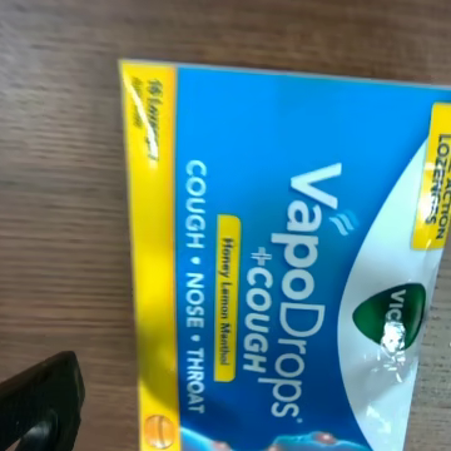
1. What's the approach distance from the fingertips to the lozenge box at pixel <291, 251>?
1.5 centimeters
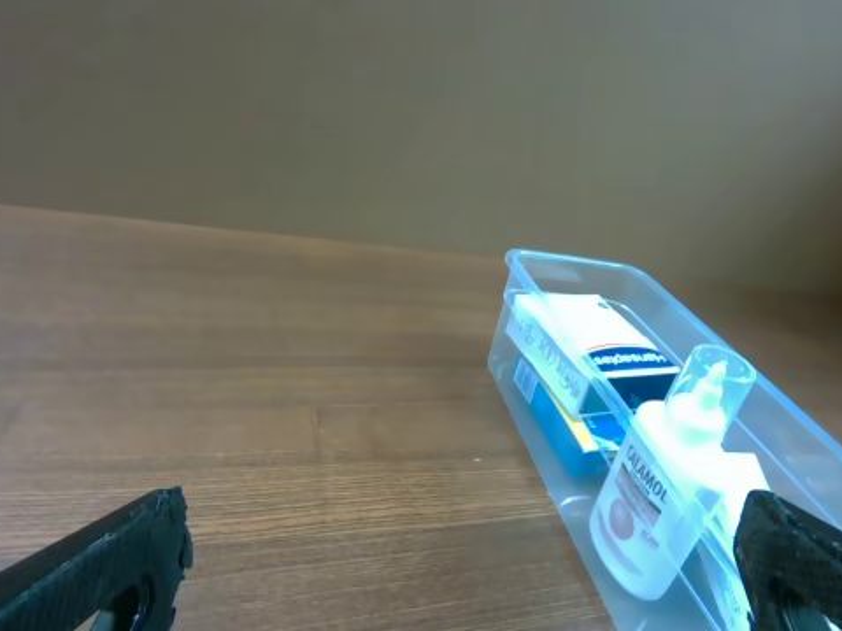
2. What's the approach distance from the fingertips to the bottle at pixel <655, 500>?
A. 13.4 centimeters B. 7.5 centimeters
A
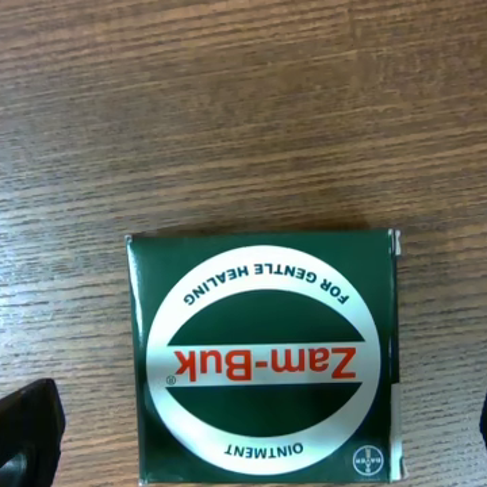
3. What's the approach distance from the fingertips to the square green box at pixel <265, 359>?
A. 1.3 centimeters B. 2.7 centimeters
A
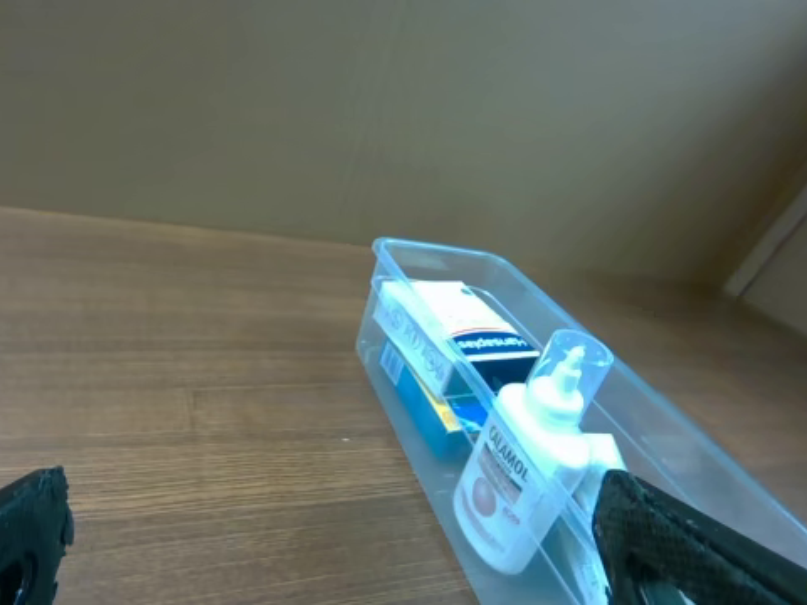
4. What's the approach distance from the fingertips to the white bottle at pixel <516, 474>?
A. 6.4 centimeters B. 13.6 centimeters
B
